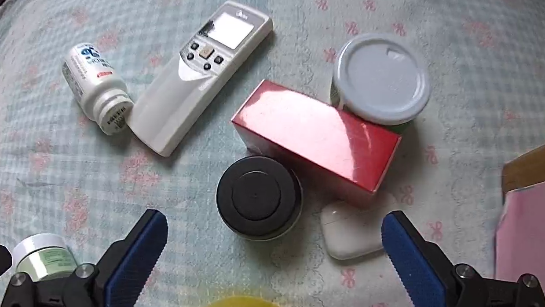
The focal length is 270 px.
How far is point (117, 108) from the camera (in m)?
0.203
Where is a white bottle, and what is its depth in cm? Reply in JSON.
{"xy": [96, 86], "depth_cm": 19.8}
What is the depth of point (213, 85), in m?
0.214
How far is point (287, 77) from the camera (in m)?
0.224
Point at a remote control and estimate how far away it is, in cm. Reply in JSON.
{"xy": [202, 75], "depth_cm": 21.4}
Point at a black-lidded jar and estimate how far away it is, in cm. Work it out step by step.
Location: (258, 197)
Endpoints: (222, 174), (295, 223)
Apparent size = √((295 - 222)² + (223 - 174)²) = 88 px
Physical size ≈ 5.3 cm
Distance = focal length · physical size / apparent size = 270 · 5.3 / 88 = 16.3 cm
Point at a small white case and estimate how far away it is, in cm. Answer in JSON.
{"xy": [349, 234], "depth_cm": 17.2}
